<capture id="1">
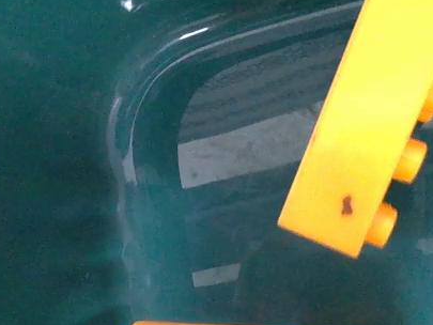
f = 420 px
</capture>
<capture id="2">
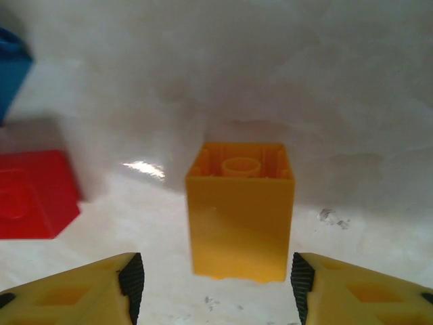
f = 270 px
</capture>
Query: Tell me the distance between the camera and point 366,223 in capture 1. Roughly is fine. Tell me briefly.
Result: It's 91 mm away.
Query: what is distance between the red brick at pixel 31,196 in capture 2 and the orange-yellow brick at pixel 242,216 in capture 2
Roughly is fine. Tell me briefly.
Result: About 80 mm apart.
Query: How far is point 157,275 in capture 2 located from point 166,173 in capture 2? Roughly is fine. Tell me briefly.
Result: It's about 60 mm.
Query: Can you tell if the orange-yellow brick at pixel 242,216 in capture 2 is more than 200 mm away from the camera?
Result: no
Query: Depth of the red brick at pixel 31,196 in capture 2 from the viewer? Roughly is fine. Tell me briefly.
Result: Around 99 mm.
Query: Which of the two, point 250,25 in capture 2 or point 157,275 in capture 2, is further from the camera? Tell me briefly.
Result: The farther one is point 157,275 in capture 2.
